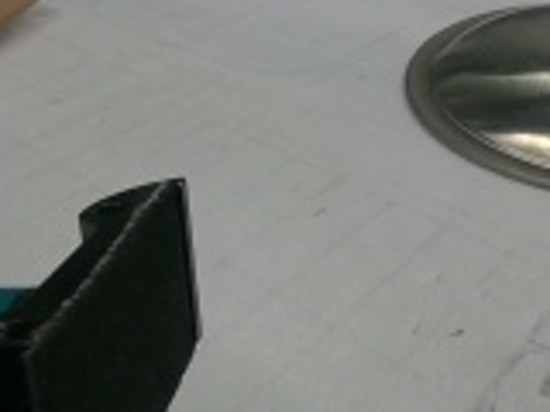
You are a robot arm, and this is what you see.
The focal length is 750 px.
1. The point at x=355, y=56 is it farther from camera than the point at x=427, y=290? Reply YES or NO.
YES
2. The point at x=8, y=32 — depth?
roughly 13.6 inches
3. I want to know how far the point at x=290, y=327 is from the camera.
roughly 7.1 inches
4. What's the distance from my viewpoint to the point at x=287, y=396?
roughly 6.4 inches
